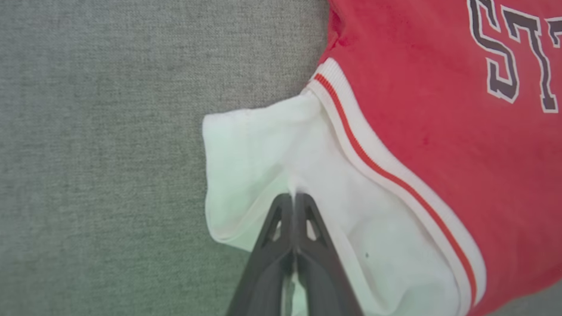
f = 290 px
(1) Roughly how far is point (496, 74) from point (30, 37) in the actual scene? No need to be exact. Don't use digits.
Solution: two hundred nineteen millimetres
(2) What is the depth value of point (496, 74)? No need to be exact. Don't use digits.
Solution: one hundred forty-seven millimetres
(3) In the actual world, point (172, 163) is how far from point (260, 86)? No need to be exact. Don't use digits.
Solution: forty-nine millimetres
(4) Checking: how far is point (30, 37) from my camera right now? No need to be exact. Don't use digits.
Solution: one hundred twenty millimetres
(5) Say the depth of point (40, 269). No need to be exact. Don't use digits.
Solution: one hundred fourteen millimetres
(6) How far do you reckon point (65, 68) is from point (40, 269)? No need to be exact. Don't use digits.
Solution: seventy-nine millimetres
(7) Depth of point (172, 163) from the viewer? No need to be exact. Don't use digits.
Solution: one hundred twenty-three millimetres
